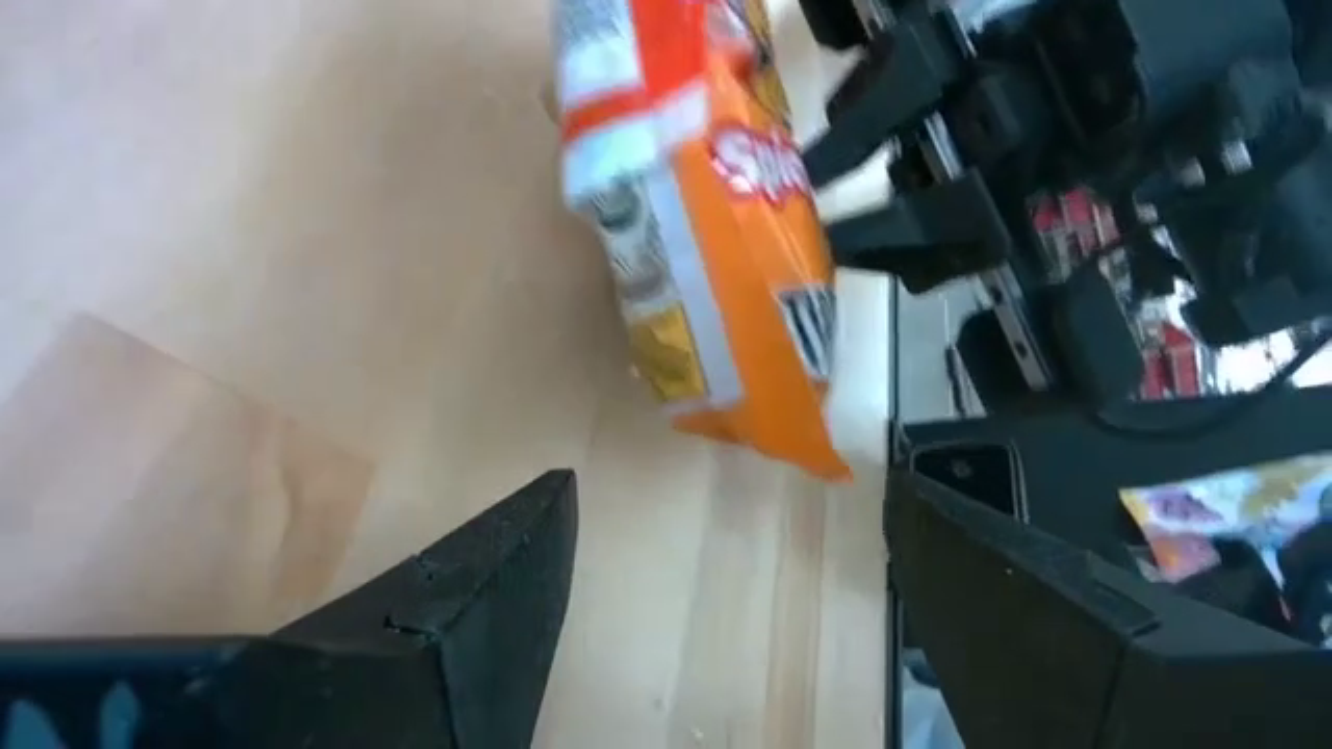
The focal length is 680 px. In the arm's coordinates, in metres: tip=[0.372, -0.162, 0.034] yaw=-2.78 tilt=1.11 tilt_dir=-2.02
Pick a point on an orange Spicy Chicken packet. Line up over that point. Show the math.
Orange Spicy Chicken packet: pixel (687, 184)
Where the gripper would land: (565, 514)
Error right in the picture ~ -0.011 m, after correcting for the viewing angle (in raw pixels, the point is right of the landing spot)
Error up in the picture ~ 0.053 m
Picture right, in the arm's axes = (cos(yaw), sin(yaw)) = (cos(-2.78), sin(-2.78)) = (-0.935, -0.354)
Picture up, in the arm's axes = (-sin(yaw), cos(yaw)) = (0.354, -0.935)
Move = error right * picture right + error up * picture up = -0.011 * (-0.935, -0.354) + 0.053 * (0.354, -0.935) = (0.029, -0.046) m
New position = tip + move = (0.372, -0.162) + (0.029, -0.046) = (0.401, -0.208) m
Distance to move = sqrt(0.029**2 + (-0.046)**2) = 0.054 m
Lined up before the move (within 0.02 m)? 0.054 >= 0.02, so no
